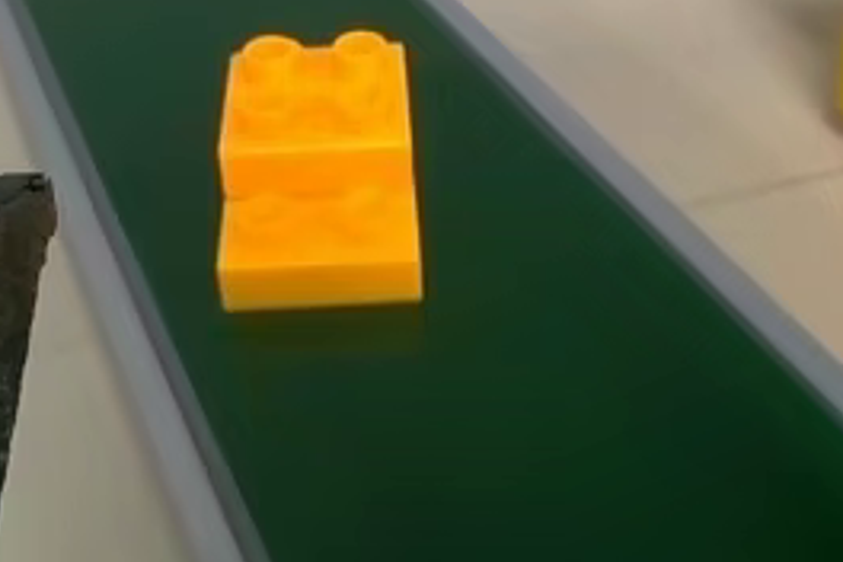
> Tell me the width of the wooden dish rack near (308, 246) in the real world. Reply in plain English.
No wooden dish rack in view, so I can't say.
